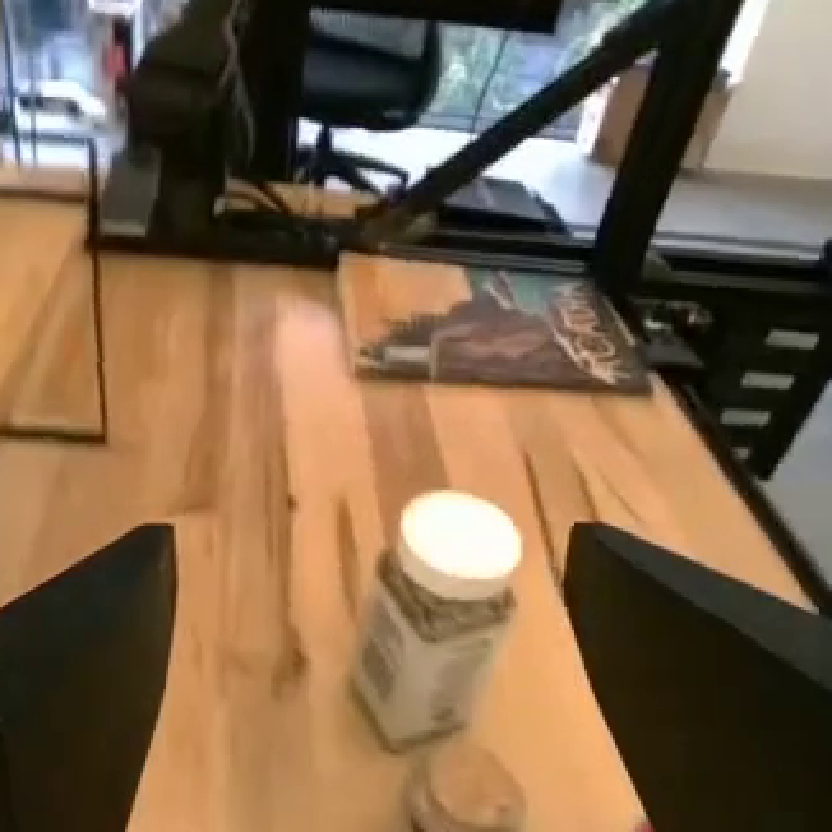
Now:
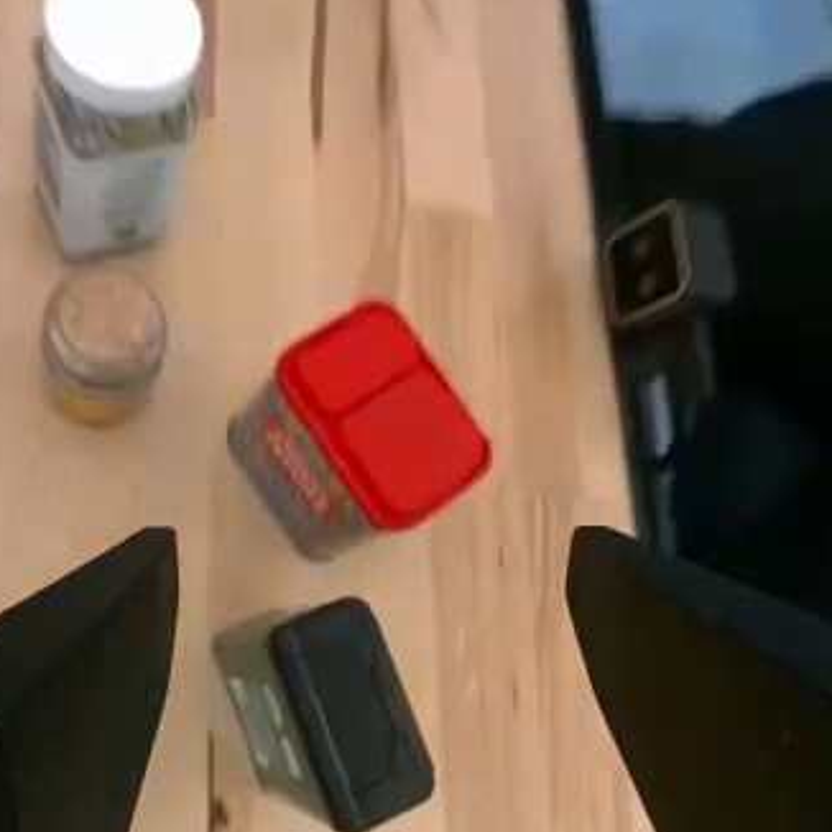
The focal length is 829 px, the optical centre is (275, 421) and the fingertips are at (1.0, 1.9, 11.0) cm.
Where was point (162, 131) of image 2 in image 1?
[491, 613]
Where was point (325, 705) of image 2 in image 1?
out of view
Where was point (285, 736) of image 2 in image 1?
out of view
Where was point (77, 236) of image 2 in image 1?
[403, 722]
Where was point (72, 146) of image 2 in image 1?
[420, 634]
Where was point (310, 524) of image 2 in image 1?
out of view
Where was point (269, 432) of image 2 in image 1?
out of view
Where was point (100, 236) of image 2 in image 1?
[424, 720]
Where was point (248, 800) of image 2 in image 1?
out of view
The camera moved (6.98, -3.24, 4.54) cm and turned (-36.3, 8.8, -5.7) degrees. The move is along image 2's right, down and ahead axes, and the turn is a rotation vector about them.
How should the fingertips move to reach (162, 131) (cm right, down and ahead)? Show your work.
Match in image 1: (491, 613)
Lens distortion: small
With the camera's turn undone = (491, 613) rotated by (36.3, -8.8, 5.7) degrees = (370, 82)
Disparity in x = 370 - 162 = 208 px
Pixels from centre = 370 - 275 = 95 px
Depth = (focal length × move right - pixels from centre × move ahead) / disparity = (829 × 6.98 - 95 × 4.54) / 208 = (5786.42 - 431.3) / 208 = 5355.12 / 208 = 25.7 cm
Right of the camera = (x - centre x) × depth / focal length = (162 - 275) × 25.7 / 829 = -3.5 cm
Down from the camera = (y - centre y) × depth / focal length = (131 - 421) × 25.7 / 829 = -9.0 cm
Offset = (right, down, depth) - fingertips = (-3.5, -9.0, 25.7) - (1.0, 1.9, 11.0) = (-4.5, -10.9, 14.7) cm
Would the fingertips close on that exact spot? no
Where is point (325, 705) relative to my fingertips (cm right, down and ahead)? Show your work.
Match in image 1: out of view, so can't triangulate
Estimated depth ≈ 22.0 cm
Right of the camera = (x - centre x) × depth / focal length = (325 - 275) × 22.0 / 829 = 1.3 cm
Down from the camera = (y - centre y) × depth / focal length = (705 - 421) × 22.0 / 829 = 7.5 cm
Offset = (right, down, depth) - fingertips = (1.3, 7.5, 22.0) - (1.0, 1.9, 11.0) = (0.3, 5.6, 11.0) cm
Would the fingertips close on that exact spot? no
